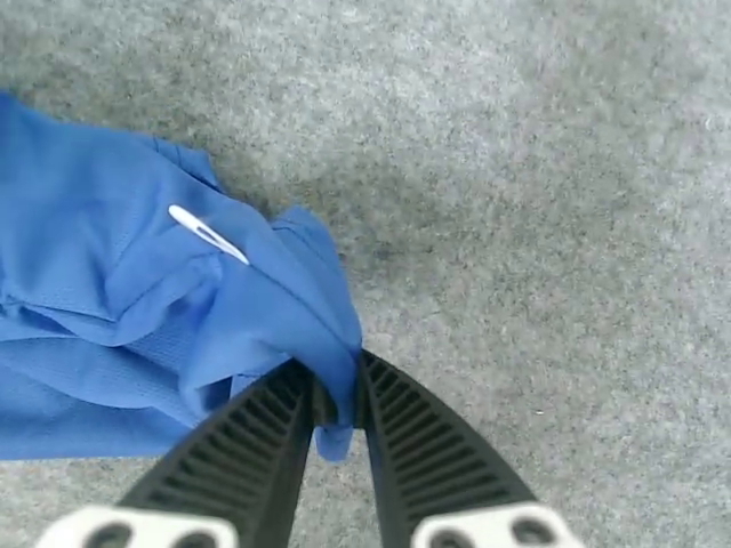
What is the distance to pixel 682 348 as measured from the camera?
24.0cm

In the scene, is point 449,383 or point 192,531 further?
point 449,383

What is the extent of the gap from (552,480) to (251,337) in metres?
0.179

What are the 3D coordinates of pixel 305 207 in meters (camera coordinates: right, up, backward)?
(-0.028, 0.027, -0.206)

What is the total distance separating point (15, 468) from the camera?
7.94 inches

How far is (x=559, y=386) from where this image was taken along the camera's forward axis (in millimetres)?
233

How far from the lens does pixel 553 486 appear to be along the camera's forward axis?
0.788ft

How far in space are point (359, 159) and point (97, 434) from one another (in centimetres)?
13.7

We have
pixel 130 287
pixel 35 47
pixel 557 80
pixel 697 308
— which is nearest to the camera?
pixel 130 287

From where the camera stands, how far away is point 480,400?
22.8 centimetres

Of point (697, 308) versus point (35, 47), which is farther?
point (697, 308)

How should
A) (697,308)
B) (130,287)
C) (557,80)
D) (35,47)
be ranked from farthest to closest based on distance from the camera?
(697,308) > (557,80) > (35,47) > (130,287)

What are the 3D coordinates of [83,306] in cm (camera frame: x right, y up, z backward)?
(-8.8, -1.0, -15.6)

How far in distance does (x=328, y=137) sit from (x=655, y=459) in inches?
8.34

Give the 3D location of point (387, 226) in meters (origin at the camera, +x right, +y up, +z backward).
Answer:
(0.005, 0.020, -0.211)

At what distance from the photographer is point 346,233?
0.209 metres

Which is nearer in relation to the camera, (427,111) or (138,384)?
(138,384)

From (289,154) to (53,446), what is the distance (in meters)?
0.132

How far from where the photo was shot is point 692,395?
0.800 ft

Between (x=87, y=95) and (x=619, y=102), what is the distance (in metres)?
0.212

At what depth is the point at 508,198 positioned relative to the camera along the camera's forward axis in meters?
0.218

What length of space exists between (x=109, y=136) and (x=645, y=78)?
21.1 centimetres

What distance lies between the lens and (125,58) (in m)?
0.189
